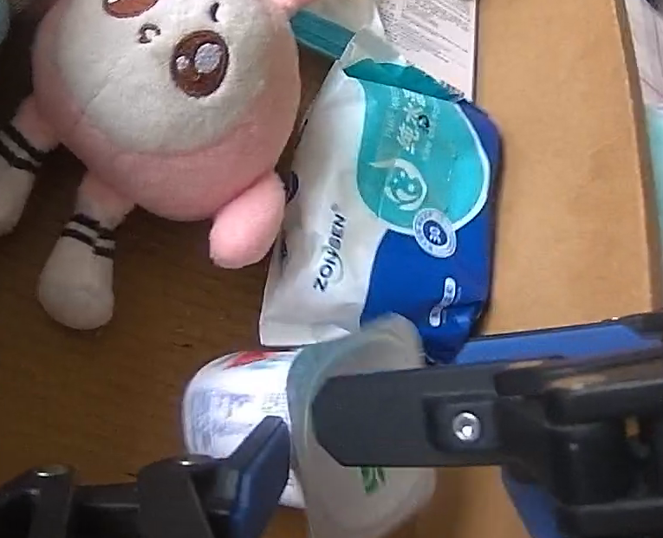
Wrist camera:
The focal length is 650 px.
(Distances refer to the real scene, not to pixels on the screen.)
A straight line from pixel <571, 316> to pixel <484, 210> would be six centimetres long.
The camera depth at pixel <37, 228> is twenty centimetres.
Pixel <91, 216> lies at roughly twenty centimetres from the camera.
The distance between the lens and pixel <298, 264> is twenty-two centimetres.
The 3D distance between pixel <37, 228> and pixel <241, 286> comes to seven centimetres.
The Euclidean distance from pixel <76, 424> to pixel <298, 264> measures nine centimetres.
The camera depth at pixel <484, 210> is twenty-six centimetres.
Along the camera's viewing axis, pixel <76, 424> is nineteen centimetres out.
